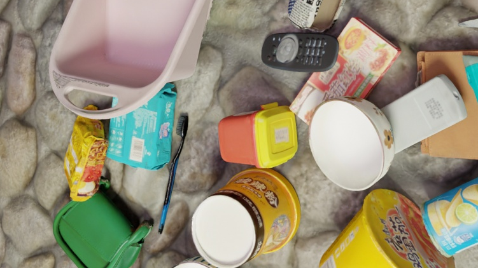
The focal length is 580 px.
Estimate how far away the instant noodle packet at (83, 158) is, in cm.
88.3
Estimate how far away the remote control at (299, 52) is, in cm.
76.9
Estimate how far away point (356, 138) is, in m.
0.678
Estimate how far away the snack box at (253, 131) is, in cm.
77.7
